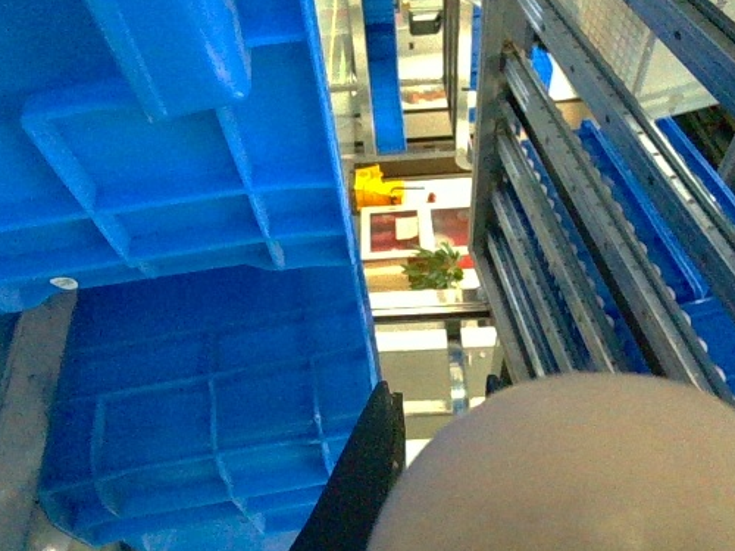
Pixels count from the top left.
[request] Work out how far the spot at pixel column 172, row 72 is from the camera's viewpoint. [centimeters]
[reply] 12.9 cm
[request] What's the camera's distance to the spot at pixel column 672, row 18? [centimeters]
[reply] 52.9 cm
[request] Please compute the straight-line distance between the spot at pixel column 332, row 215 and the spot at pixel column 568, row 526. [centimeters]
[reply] 14.5 cm
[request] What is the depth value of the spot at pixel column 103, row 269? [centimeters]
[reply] 21.8 cm
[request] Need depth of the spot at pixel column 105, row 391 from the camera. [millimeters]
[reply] 287 mm
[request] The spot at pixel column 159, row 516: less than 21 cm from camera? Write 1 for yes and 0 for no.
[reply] 0
